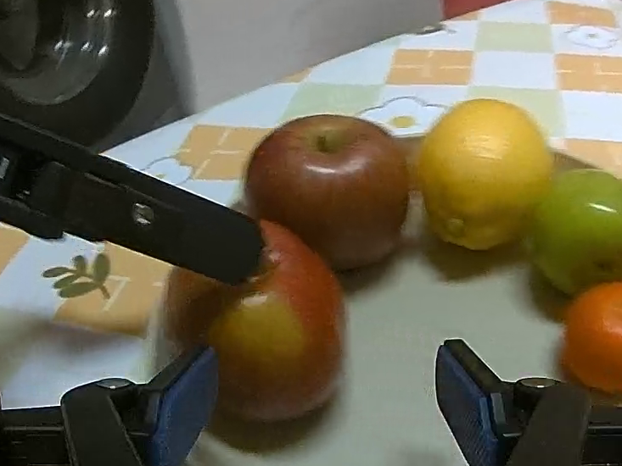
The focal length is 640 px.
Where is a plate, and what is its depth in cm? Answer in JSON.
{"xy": [372, 459], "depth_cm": 18.7}
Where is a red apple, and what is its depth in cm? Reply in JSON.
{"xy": [329, 176], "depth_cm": 22.6}
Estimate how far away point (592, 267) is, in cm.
20.6
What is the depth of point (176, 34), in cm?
126.8
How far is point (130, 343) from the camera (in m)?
0.253
